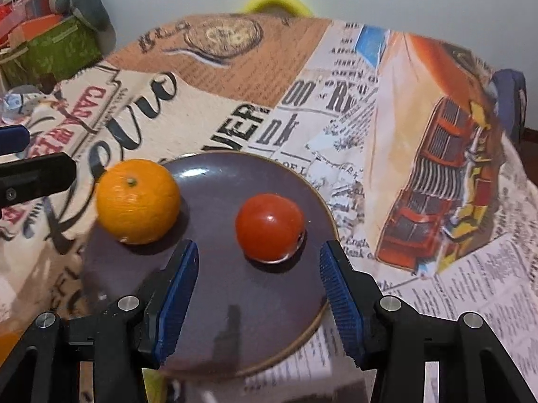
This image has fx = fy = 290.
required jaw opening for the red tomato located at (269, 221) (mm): 44
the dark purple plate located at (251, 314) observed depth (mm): 176
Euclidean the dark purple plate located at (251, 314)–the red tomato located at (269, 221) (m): 0.06
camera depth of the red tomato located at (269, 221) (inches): 7
